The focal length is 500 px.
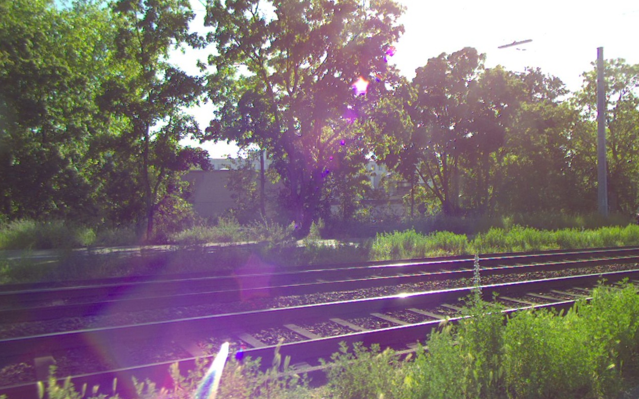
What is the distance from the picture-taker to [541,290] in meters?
8.50

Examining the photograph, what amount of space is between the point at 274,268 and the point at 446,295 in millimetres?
3401

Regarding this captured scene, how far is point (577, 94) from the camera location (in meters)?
40.8

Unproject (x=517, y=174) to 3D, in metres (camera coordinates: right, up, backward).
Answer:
(13.45, 1.67, -34.28)

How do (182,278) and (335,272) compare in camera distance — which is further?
(335,272)

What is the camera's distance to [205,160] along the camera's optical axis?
18.5 meters

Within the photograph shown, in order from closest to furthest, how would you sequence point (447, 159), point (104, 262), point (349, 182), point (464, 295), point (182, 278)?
1. point (464, 295)
2. point (182, 278)
3. point (104, 262)
4. point (349, 182)
5. point (447, 159)

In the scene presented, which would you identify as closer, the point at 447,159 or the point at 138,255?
the point at 138,255

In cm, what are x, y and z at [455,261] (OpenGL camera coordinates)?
(331, -145, -1227)

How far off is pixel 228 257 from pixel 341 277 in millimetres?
2855

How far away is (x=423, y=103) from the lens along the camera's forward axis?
3825cm

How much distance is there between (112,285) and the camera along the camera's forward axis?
8055mm

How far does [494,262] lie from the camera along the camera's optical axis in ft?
35.6

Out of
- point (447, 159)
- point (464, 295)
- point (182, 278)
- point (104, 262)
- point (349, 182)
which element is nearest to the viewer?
point (464, 295)

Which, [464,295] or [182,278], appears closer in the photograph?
[464,295]

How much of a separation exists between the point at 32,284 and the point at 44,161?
15.7m

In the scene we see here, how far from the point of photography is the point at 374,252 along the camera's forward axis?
1237 centimetres

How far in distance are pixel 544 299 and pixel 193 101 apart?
1304cm

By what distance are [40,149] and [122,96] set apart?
8.81 m

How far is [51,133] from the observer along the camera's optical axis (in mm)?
26258

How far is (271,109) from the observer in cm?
1704

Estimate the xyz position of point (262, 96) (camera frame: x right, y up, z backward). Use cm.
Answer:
(-202, 351, -1760)

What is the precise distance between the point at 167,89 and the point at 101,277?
815cm
